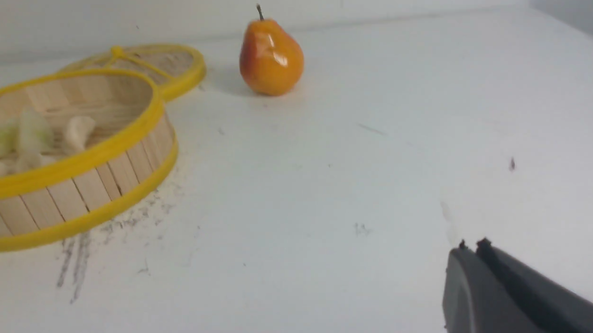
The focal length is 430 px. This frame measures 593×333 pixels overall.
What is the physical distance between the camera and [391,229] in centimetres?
32.2

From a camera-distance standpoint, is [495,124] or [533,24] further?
[533,24]

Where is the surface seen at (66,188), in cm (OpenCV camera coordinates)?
(-17.9, 1.7, 33.7)

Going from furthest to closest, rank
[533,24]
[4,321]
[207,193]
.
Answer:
[533,24] > [207,193] > [4,321]

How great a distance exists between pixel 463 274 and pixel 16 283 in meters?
0.341

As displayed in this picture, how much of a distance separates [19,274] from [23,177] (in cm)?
7.7

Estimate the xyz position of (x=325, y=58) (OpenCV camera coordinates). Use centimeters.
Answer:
(4.0, -15.0, 59.6)

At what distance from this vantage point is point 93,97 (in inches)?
18.22

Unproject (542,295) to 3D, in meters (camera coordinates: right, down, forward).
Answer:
(0.050, 0.026, 0.087)

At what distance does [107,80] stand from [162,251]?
216 mm

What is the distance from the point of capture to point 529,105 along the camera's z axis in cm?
43.9

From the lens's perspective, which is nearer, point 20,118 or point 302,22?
point 20,118

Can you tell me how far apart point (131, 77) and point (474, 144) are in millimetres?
340

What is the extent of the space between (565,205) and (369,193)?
144mm

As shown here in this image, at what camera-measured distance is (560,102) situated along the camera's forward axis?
0.436 m

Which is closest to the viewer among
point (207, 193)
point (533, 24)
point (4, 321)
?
point (4, 321)

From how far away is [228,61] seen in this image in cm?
62.7

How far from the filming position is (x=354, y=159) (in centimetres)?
40.0

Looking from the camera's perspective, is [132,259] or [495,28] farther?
[495,28]

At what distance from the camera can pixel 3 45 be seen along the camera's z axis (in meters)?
0.691

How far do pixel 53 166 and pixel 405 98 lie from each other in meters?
0.351

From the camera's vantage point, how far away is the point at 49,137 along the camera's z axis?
0.402 metres

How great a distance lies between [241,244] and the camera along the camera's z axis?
329 mm
